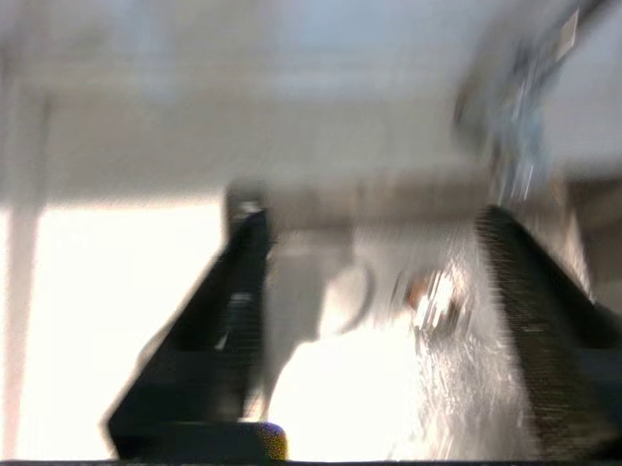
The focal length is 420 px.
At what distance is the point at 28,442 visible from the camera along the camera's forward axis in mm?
304

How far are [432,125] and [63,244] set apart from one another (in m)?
0.336

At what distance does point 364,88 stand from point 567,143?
0.224 metres

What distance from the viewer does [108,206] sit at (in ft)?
1.155

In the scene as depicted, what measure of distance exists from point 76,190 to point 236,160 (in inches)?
5.03

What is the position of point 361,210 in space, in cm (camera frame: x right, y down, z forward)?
(4.7, -2.1, 38.8)

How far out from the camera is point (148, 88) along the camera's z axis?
376 millimetres

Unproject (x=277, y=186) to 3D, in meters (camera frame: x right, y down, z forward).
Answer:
(-0.029, -0.041, 0.380)

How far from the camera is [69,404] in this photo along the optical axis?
1.030 feet

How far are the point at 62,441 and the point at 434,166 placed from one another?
1.231ft

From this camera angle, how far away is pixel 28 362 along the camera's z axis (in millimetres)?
316

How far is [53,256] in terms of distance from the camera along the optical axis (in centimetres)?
33.6

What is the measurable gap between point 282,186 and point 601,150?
13.44 inches

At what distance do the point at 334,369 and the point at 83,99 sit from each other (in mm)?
308

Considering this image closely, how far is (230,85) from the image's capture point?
1.262 ft

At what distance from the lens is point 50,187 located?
0.349 metres

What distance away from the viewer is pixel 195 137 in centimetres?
37.6

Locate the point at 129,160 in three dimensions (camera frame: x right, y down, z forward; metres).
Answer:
(-0.150, -0.061, 0.363)
